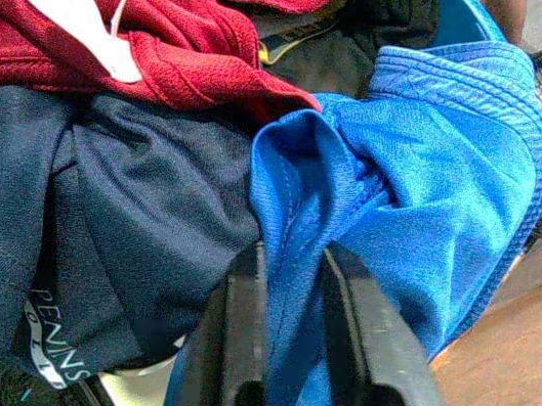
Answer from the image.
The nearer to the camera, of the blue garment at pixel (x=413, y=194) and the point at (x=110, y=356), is the blue garment at pixel (x=413, y=194).
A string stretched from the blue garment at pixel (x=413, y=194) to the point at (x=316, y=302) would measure 0.043 metres.
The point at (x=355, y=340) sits 0.077 metres from the camera.
